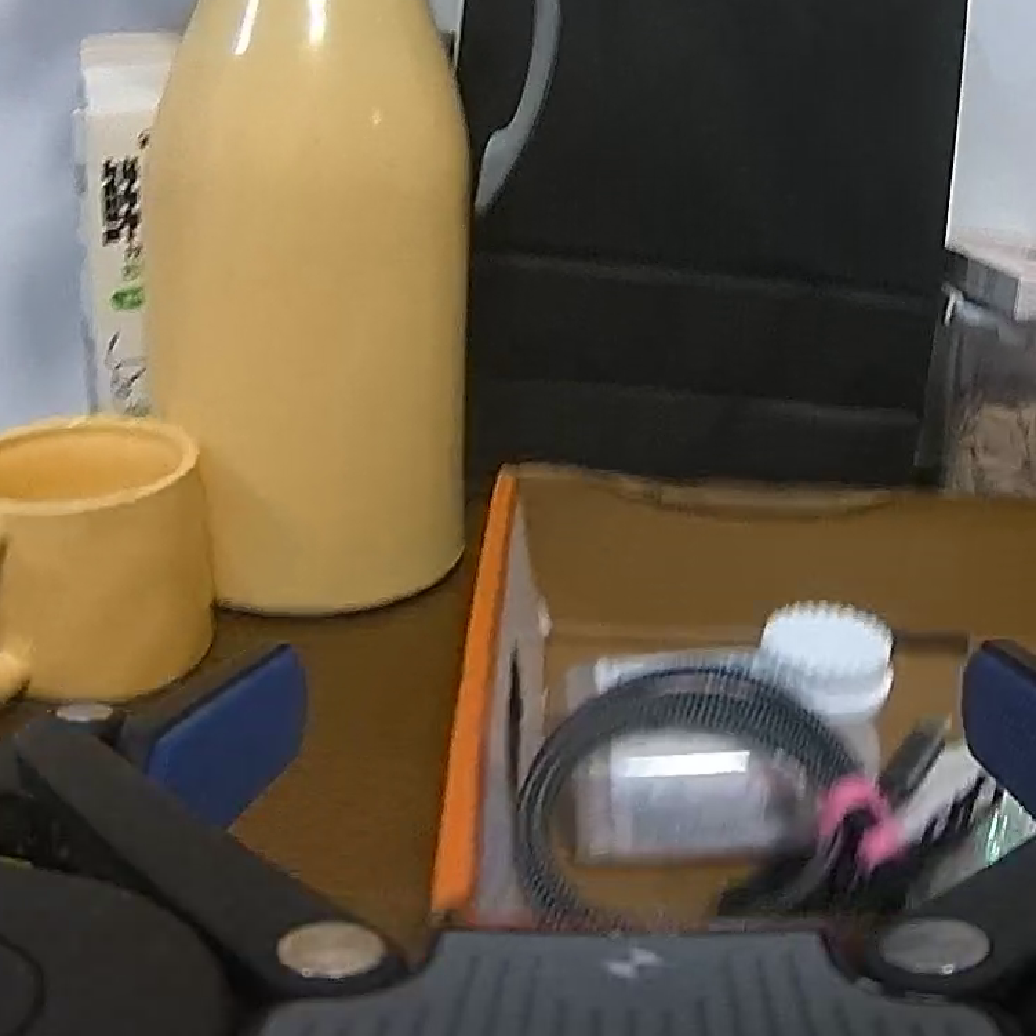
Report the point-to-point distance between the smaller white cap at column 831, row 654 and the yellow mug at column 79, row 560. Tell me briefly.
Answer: Straight line: 23.3 centimeters.
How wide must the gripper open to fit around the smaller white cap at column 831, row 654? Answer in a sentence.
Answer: My estimate is 3.8 centimeters.
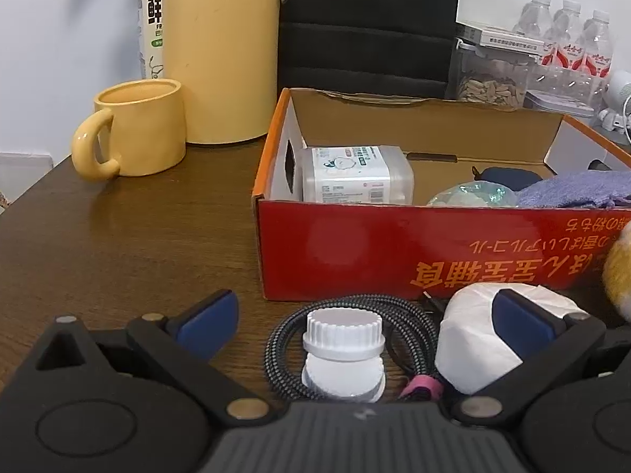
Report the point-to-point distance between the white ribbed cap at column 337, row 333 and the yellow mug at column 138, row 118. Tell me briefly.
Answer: Straight line: 27.1 centimeters.
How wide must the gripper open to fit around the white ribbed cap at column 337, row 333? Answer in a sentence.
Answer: My estimate is 3.7 centimeters.
